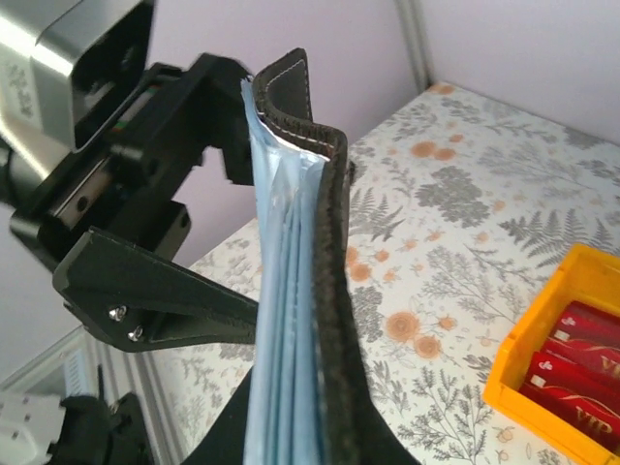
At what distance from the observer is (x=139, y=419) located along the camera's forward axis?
1.860 ft

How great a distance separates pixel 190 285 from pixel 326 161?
0.233 ft

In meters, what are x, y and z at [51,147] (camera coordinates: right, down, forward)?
(-0.092, -0.030, 0.145)

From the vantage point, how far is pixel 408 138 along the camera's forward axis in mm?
744

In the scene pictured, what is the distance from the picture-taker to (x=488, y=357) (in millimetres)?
466

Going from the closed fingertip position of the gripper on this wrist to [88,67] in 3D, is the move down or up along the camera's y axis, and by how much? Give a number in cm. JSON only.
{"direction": "up", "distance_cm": 8.0}

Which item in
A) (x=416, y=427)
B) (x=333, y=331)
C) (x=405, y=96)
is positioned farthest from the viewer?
(x=405, y=96)

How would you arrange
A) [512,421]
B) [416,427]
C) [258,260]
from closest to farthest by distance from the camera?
1. [512,421]
2. [416,427]
3. [258,260]

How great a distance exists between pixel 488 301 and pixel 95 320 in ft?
1.532

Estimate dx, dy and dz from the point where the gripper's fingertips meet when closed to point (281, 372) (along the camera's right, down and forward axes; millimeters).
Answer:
(-3, -13, -32)

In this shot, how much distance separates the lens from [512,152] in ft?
2.080

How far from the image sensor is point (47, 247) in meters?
0.137

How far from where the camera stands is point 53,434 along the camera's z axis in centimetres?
42.0

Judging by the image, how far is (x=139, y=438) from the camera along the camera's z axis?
0.544m

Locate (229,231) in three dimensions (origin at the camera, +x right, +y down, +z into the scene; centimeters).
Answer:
(-15.5, -0.3, 79.2)

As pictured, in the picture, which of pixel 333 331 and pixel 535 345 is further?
pixel 535 345

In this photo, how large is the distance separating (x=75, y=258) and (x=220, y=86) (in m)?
0.093

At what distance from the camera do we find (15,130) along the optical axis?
0.440 feet

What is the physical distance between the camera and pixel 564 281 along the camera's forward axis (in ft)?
1.369

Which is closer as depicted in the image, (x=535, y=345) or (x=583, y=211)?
(x=535, y=345)

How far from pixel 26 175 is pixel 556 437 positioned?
0.442 m

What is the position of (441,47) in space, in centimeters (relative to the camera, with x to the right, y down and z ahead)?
(23.5, -33.1, 75.4)

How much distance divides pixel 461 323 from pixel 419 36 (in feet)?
1.761

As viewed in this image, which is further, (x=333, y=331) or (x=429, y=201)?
(x=429, y=201)

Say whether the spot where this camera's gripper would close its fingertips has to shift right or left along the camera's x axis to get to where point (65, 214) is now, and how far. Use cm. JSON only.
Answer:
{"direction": "left", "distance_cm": 8.4}

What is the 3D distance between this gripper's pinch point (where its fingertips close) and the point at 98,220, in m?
0.110

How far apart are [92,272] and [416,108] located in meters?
0.749
